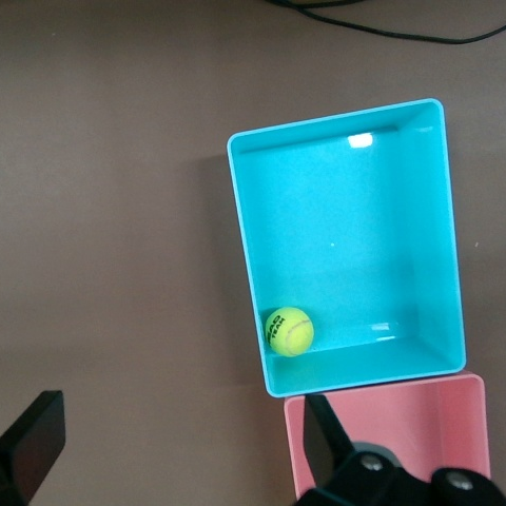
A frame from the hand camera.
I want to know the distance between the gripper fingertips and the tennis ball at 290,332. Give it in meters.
About 0.386 m.
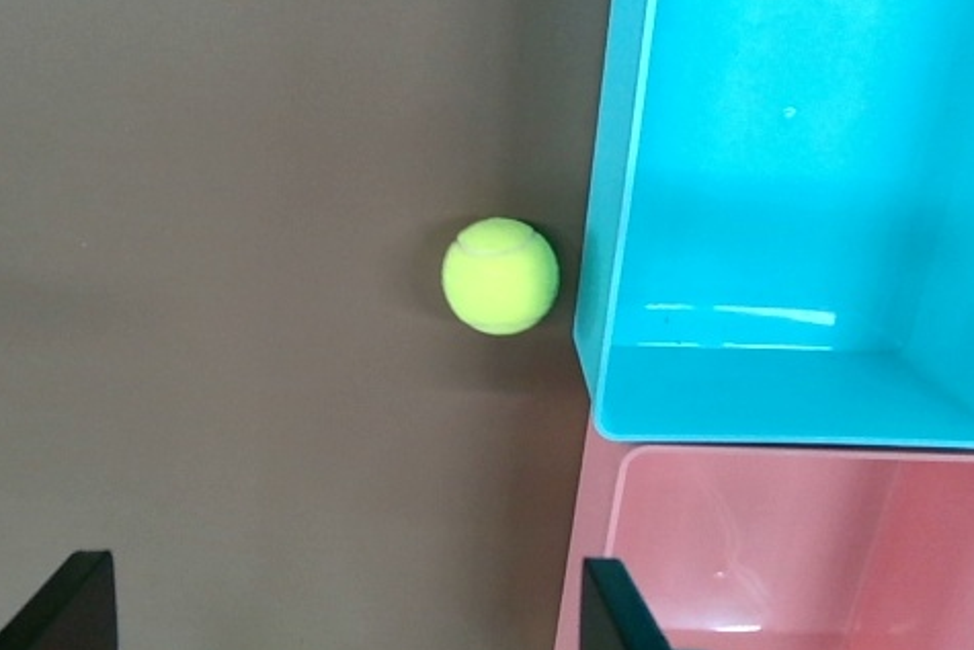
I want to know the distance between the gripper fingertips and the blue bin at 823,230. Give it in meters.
About 0.427 m.
